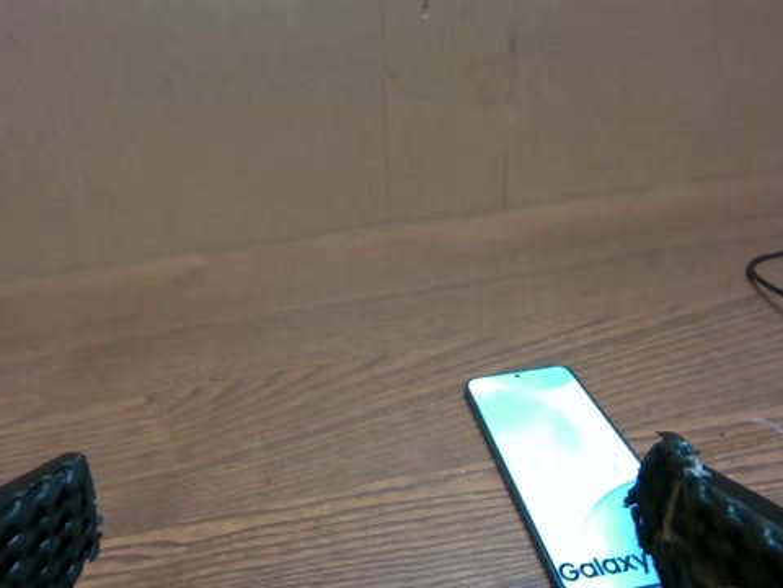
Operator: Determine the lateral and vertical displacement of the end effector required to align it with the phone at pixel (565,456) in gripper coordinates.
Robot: The gripper should go 12.1cm right and 14.2cm down.
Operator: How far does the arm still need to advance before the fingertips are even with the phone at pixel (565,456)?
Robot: Roughly 15.9cm ahead of the tips.
